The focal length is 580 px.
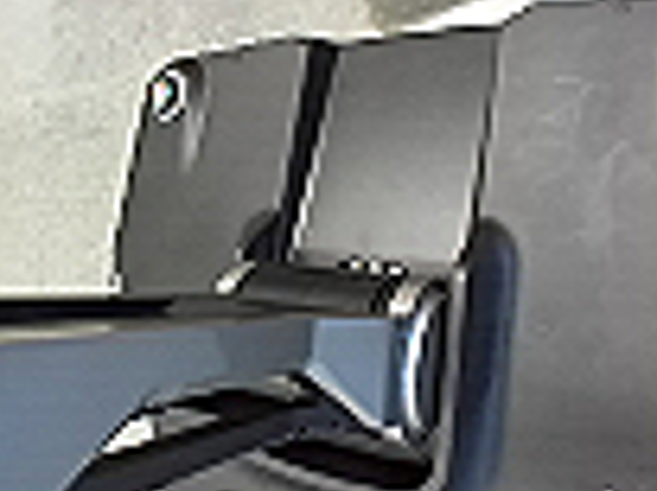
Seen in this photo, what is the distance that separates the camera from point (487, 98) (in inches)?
20.29

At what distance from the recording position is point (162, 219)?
0.63m

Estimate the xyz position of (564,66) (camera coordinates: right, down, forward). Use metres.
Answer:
(0.182, -0.137, 0.442)

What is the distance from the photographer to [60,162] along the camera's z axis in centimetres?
118.1

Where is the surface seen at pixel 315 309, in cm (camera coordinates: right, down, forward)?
(-0.8, 4.4, 39.6)

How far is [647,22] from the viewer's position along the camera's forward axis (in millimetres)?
419

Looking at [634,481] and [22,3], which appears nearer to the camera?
[634,481]

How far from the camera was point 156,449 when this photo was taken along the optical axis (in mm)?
268

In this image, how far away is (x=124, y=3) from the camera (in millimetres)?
1113

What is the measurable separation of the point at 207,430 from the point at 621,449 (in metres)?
0.27

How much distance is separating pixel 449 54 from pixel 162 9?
0.70m

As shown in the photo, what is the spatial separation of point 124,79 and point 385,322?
0.92 m

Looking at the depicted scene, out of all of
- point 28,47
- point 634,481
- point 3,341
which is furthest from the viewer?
point 28,47

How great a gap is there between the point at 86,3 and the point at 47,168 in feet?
1.12

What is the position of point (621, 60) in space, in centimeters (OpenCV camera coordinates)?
(21.6, -13.6, 42.2)

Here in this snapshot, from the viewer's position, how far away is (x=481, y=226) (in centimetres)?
44.2

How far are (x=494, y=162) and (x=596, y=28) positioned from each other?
0.12 metres

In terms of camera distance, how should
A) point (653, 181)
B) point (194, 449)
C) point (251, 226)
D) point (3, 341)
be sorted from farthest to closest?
point (251, 226) > point (653, 181) > point (194, 449) > point (3, 341)

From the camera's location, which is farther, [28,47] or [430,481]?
[28,47]

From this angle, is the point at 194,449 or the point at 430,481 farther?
the point at 430,481

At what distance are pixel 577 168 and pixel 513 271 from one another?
8.9cm

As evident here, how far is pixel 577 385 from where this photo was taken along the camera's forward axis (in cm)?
38.9

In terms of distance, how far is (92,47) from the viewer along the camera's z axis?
1.15m
